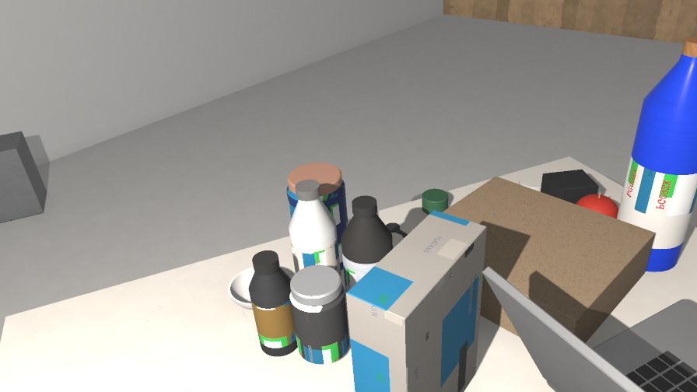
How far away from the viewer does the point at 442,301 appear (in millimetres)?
474

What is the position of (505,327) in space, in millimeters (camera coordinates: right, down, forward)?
(197, 165, 679)

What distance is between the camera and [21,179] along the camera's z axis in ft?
6.925

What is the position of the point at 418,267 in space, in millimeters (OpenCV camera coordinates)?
(61, 63, 471)

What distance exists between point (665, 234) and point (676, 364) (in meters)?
0.190

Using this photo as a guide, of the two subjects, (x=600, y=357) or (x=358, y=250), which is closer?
(x=600, y=357)

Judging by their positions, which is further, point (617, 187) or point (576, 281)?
point (617, 187)

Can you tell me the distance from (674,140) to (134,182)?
2.185 metres

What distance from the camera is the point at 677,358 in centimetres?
60.9

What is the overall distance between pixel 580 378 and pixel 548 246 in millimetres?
282

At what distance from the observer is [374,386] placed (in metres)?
0.489

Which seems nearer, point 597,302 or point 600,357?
point 600,357

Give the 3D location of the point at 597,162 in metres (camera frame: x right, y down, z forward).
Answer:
(1.035, -0.138, 2.248)

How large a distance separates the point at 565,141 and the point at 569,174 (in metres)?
1.686

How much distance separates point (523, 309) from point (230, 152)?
2278 mm

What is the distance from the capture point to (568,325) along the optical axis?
1.981 ft

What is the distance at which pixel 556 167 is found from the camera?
102.5 cm

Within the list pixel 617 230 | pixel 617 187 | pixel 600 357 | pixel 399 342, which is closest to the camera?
pixel 600 357

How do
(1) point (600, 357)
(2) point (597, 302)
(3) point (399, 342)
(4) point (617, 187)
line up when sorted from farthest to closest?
(4) point (617, 187) > (2) point (597, 302) > (3) point (399, 342) > (1) point (600, 357)

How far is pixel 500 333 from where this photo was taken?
677 millimetres

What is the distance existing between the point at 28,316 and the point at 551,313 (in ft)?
2.303

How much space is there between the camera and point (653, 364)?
0.604m

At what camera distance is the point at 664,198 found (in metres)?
0.696
